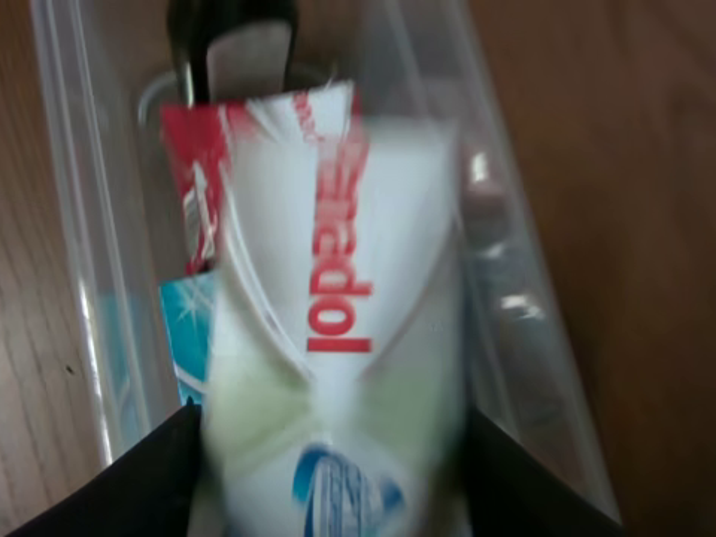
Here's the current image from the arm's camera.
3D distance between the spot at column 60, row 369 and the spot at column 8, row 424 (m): 0.029
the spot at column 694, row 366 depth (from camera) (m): 0.289
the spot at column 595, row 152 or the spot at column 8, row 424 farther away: spot at column 595, row 152
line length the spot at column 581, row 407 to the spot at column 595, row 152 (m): 0.150
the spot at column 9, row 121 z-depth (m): 0.215
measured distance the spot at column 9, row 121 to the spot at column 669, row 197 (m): 0.367
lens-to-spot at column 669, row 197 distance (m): 0.308
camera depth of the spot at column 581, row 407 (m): 0.265
